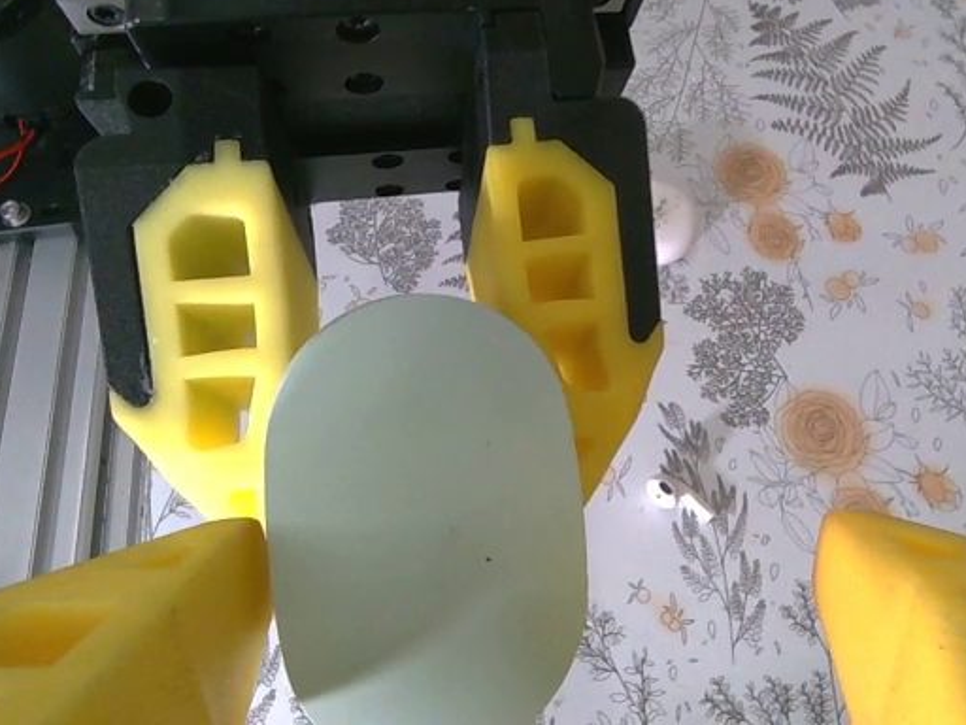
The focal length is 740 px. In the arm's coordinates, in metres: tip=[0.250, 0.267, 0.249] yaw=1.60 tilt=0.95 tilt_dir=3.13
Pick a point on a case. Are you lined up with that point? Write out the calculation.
Case: pixel (423, 518)
Where the gripper would land if lowered vertically: (546, 553)
Offset right in the image: about -0.016 m
Offset up in the image: about 0.003 m
Image right, in the arm's axes = (cos(yaw), sin(yaw)) = (cos(1.60), sin(1.60)) = (-0.029, 1.000)
Image up, in the arm's axes = (-sin(yaw), cos(yaw)) = (-1.000, -0.029)
Move = offset right * image right + offset up * image up = -0.016 * (-0.029, 1.000) + 0.003 * (-1.000, -0.029) = (-0.003, -0.016) m
Target = tip + move = (0.250, 0.267) + (-0.003, -0.016) = (0.247, 0.251) m
Length of the move = sqrt((-0.003)^2 + (-0.016)^2) = 0.016 m
Lined up (within 0.02 m)? 0.016 < 0.02, so yes
